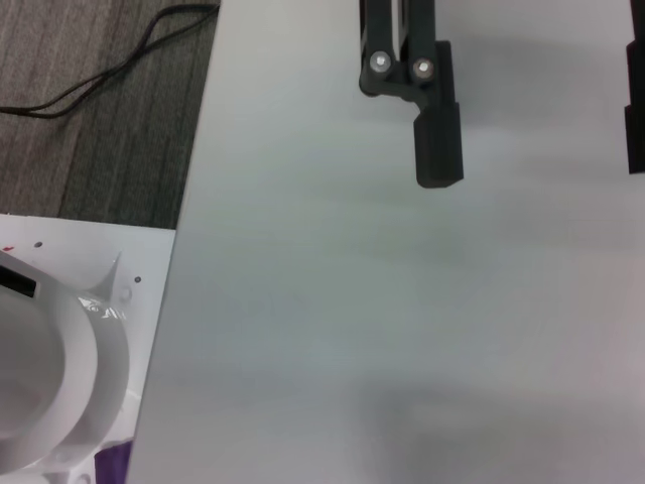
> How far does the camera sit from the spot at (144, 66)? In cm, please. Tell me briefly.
From the viewpoint of this photo, the spot at (144, 66) is 136.1 cm away.
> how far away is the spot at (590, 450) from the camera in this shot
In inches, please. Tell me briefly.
The estimated depth of the spot at (590, 450) from the camera is 7.9 in.
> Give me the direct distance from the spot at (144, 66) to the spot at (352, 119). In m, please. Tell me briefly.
The Euclidean distance from the spot at (144, 66) to the spot at (352, 119) measures 1.244 m.
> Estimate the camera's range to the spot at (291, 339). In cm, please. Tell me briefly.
Looking through the camera, the spot at (291, 339) is about 21.7 cm away.
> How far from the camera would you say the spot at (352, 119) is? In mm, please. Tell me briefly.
The distance from the camera to the spot at (352, 119) is 241 mm.
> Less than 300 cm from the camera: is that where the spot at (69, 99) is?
Yep
